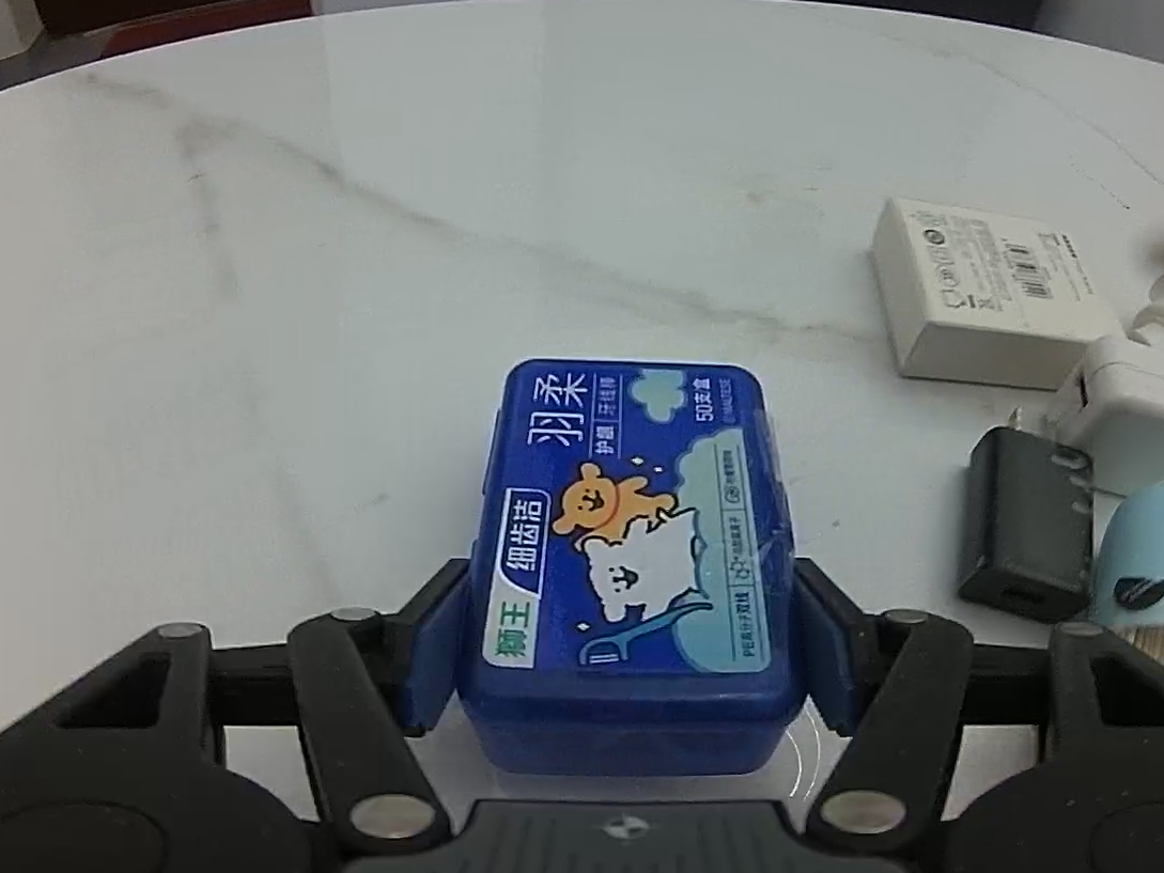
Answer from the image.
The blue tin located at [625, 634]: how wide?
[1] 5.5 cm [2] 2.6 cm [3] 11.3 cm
[1]
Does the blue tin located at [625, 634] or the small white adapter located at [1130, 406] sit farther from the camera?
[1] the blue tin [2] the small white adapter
[2]
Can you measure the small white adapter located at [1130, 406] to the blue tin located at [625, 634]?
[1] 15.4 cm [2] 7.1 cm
[1]
